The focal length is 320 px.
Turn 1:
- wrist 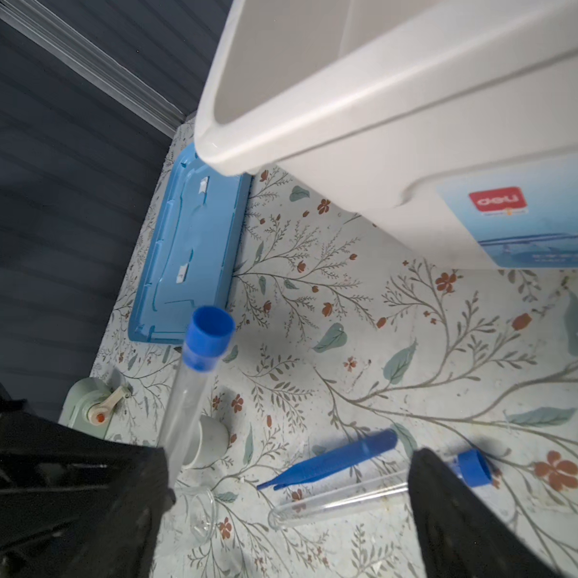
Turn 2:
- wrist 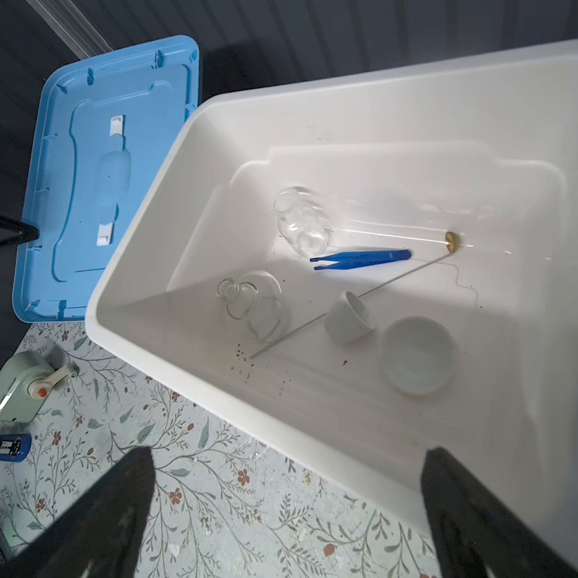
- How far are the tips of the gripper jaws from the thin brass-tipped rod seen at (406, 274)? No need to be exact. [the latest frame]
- 0.28 m
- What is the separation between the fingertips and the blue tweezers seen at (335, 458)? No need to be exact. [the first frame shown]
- 0.14 m
